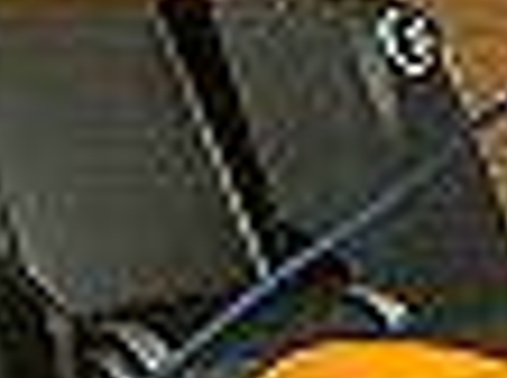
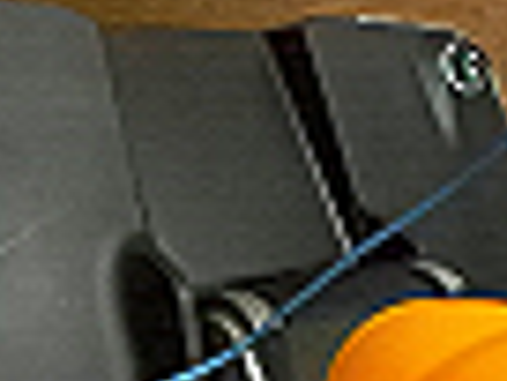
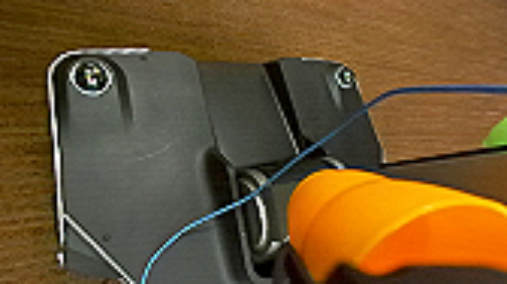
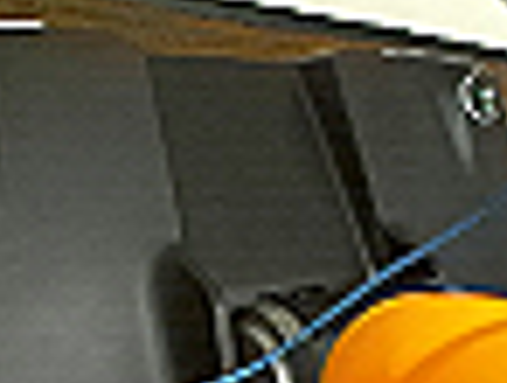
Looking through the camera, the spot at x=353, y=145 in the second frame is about 59 cm away.
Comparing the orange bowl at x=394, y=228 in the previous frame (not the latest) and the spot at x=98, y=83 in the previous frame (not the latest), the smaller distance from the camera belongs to the orange bowl at x=394, y=228 in the previous frame (not the latest).
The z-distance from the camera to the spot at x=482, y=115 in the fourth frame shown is 68 cm.
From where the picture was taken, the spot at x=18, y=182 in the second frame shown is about 44 cm away.
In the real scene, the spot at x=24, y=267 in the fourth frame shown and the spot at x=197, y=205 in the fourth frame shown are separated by 16 cm, point to point.
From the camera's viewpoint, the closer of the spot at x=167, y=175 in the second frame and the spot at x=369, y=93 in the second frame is the spot at x=167, y=175 in the second frame.
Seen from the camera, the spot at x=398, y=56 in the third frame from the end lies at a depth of 66 cm.
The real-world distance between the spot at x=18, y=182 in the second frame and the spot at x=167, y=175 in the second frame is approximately 13 cm.
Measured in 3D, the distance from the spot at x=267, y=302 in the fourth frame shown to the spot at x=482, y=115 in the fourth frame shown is 38 cm.
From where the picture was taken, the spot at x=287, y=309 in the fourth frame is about 41 cm away.
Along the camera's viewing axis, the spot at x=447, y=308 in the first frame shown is 62 cm out.
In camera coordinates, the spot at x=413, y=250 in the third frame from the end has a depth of 57 cm.
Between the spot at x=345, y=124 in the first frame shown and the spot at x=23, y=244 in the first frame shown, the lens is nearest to the spot at x=23, y=244 in the first frame shown.
